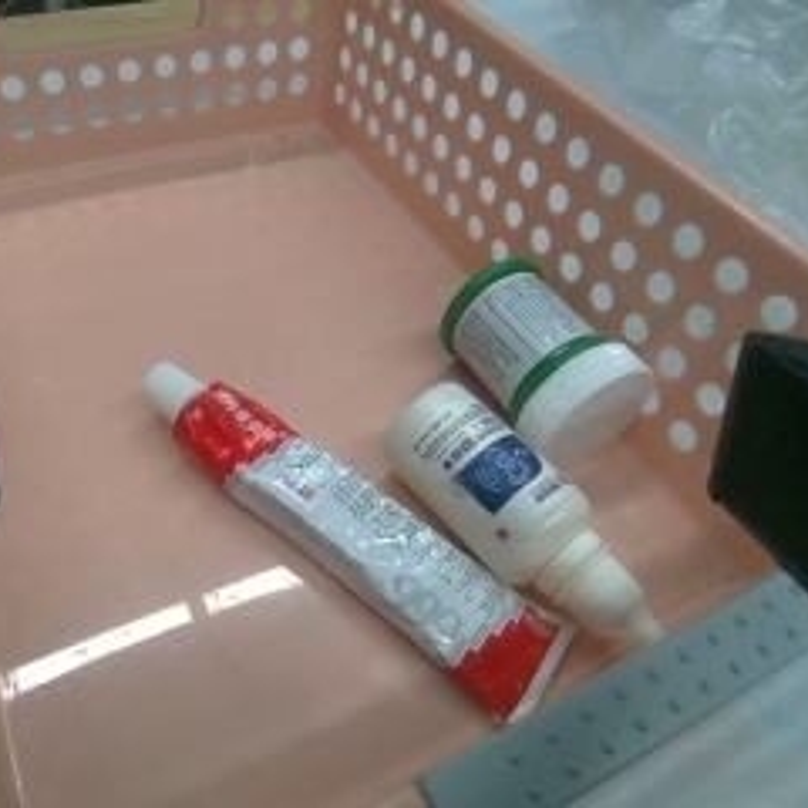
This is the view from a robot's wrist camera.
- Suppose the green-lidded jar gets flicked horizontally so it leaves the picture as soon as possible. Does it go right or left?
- right
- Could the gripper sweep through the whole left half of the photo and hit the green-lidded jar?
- no
